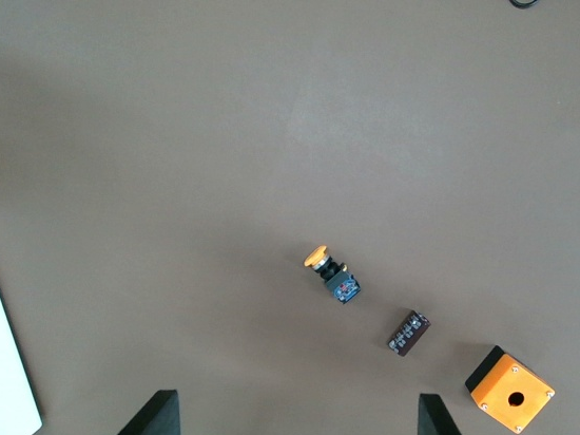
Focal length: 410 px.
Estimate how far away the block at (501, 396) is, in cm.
54.7
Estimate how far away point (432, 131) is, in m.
0.54
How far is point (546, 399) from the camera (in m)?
0.53
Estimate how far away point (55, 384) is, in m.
0.62
